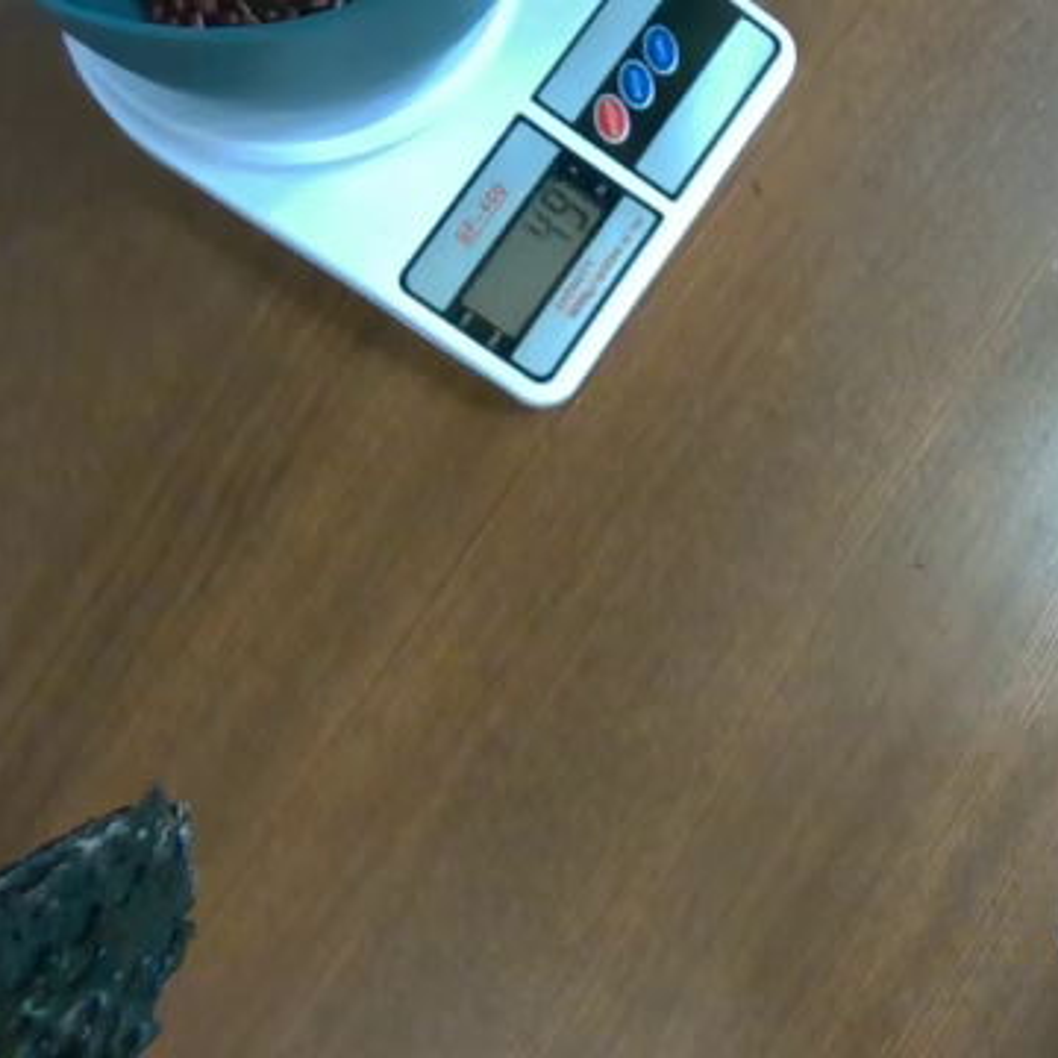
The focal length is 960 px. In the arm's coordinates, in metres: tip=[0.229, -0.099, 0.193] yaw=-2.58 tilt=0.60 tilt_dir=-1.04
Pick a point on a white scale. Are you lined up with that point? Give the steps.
White scale: at (492, 192)
Where the gripper would land if lowered vertically: (628, 730)
Gap right in the image ≈ -0.045 m
Gap up in the image ≈ 0.165 m
Image right, in the arm's axes = (cos(yaw), sin(yaw)) = (cos(-2.58), sin(-2.58)) = (-0.846, -0.533)
Image up, in the arm's axes = (-sin(yaw), cos(yaw)) = (0.533, -0.846)
Move = gap right × image right + gap up × image up = -0.045 × (-0.846, -0.533) + 0.165 × (0.533, -0.846) = (0.126, -0.116) m
Target = tip + move = (0.229, -0.099) + (0.126, -0.116) = (0.355, -0.215) m
Length of the move = √(0.126² + (-0.116)²) = 0.171 m
Lined up (within 0.02 m)? 0.171 ≥ 0.02, so no
